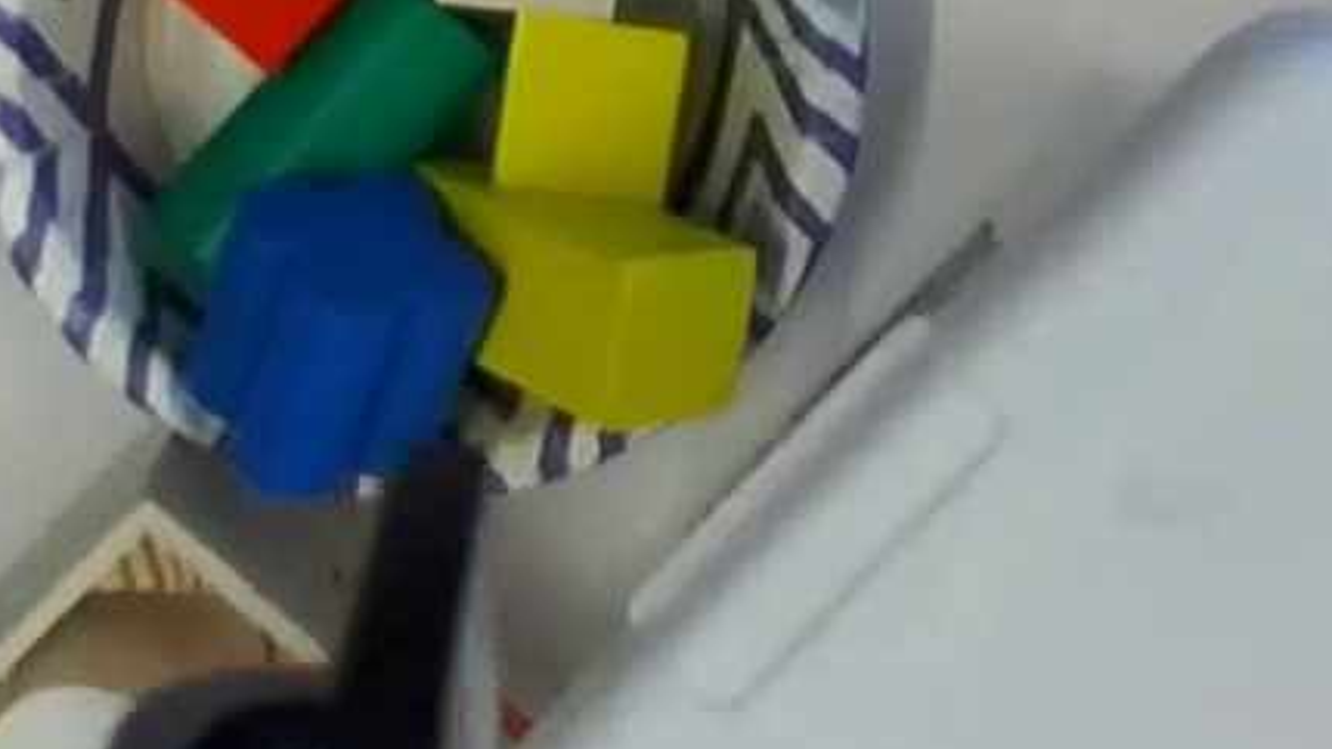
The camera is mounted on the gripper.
For someone opposite the camera, to bring the green block at pixel (323, 119) closer to the small yellow block at pixel (593, 109), should I say move it to your left or right?

left

Suppose the image is mirrored across its horizontal midline. Is the ridged blue block at pixel (345, 329) then right or left of centre?

left

If you cut out the ridged blue block at pixel (345, 329) and the larger yellow block at pixel (611, 301) and pasted them in a row keeping their left-to-right order, which would be leftmost, the ridged blue block at pixel (345, 329) or the larger yellow block at pixel (611, 301)?

the ridged blue block

Does moving the green block at pixel (323, 119) a short way to the left in the image take it farther from the larger yellow block at pixel (611, 301)?

yes

